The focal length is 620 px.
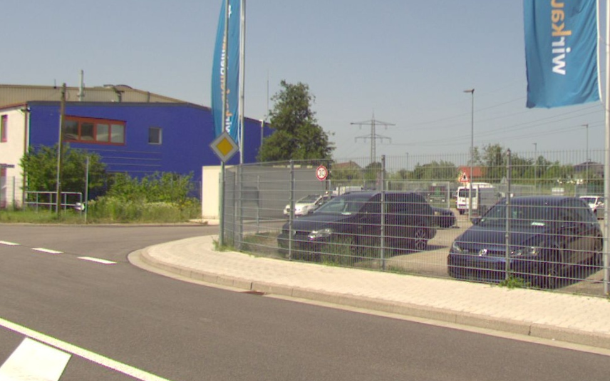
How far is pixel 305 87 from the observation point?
4959 cm

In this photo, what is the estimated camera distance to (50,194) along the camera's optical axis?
37740 millimetres

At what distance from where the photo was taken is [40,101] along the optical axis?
4712cm

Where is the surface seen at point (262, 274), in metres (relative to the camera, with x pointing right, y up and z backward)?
(-0.73, -1.47, -11.51)

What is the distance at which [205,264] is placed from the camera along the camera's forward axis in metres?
13.2

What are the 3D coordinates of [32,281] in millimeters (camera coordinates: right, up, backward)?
(-4587, -1507, -11262)

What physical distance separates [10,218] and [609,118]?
29528 millimetres

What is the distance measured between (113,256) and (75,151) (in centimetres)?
2703

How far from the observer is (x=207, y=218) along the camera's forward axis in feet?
117

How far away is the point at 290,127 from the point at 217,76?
28.3 m

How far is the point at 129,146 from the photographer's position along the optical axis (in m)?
43.7

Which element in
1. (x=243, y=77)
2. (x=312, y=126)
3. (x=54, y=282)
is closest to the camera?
(x=54, y=282)

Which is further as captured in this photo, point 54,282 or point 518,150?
point 54,282

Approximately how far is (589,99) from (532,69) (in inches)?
37.5

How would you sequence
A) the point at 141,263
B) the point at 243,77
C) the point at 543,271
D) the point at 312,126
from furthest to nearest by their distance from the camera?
1. the point at 312,126
2. the point at 243,77
3. the point at 141,263
4. the point at 543,271

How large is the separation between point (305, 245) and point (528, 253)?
16.2ft

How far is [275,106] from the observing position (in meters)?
49.8

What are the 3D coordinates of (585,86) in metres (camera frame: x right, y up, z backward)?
(4.18, 1.52, -8.90)

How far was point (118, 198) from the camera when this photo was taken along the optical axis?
129 ft

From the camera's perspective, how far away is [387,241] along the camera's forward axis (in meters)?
11.2

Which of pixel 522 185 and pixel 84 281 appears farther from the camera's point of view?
pixel 84 281

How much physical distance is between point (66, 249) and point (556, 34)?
14.2 meters

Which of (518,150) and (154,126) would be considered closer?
(518,150)
